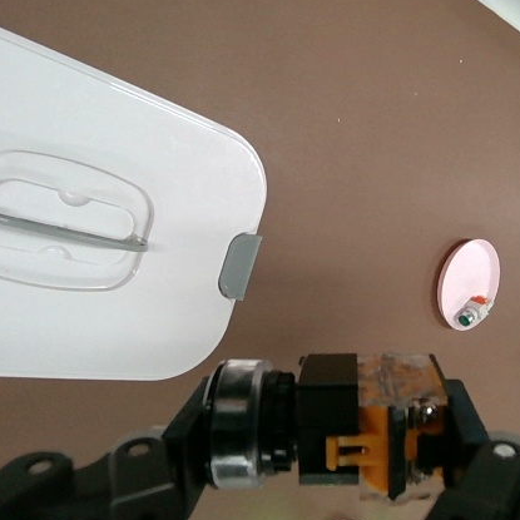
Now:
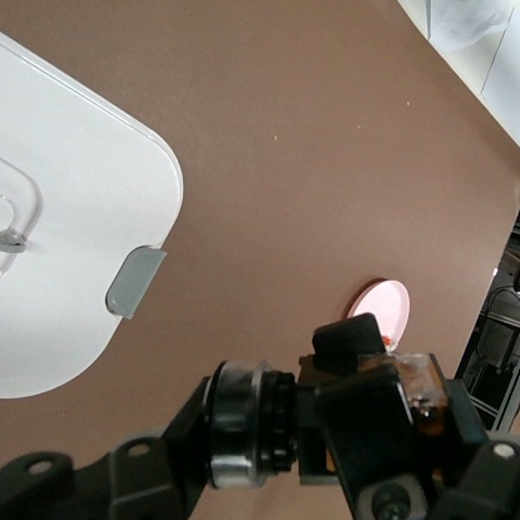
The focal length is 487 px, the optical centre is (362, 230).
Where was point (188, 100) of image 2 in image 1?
[254, 101]
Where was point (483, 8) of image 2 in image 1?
out of view
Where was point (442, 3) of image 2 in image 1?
out of view
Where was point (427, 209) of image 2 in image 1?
[500, 163]
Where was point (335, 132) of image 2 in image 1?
[394, 103]
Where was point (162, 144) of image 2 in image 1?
[240, 139]
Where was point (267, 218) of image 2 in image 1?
[345, 198]
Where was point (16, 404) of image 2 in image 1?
[163, 393]
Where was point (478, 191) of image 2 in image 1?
out of view
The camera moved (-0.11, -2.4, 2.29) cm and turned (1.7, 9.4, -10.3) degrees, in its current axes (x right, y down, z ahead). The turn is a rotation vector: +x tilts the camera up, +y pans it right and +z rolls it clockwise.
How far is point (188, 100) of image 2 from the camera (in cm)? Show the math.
Match in image 1: (254, 101)
Lens distortion: small
Without the rotation = (254, 101) rotated by (-1.7, -9.4, 10.3) degrees = (193, 85)
Parallax in y = 85 − 100 = -15 px
Pixels from centre = 85 − 230 = -145 px
Depth = (focal length × move down − pixels from centre × move ahead) ÷ parallax = (487 × (-2.4) − (-145) × 2.29) ÷ (-15) = (-1168.8 − (-332.05)) ÷ (-15) = -836.75 ÷ (-15) = 55.8 cm
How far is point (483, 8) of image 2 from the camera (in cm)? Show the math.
Match in image 1: out of view, so can't triangulate
Depth by eye ≈ 94.0 cm
